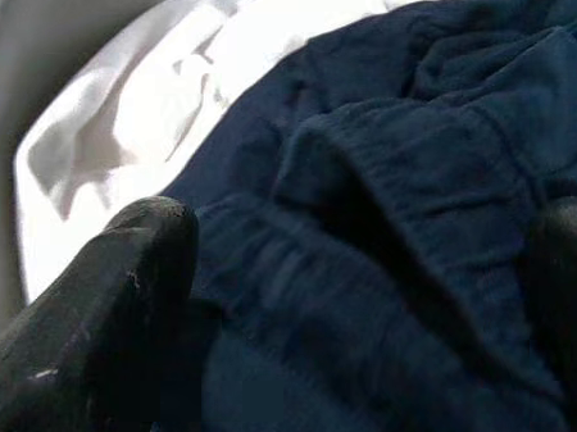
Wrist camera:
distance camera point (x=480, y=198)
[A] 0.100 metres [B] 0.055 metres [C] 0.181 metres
A
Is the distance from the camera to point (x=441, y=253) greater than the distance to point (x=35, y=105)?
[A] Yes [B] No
B
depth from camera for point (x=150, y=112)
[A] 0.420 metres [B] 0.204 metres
B
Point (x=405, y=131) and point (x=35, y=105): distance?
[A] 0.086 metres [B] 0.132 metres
B
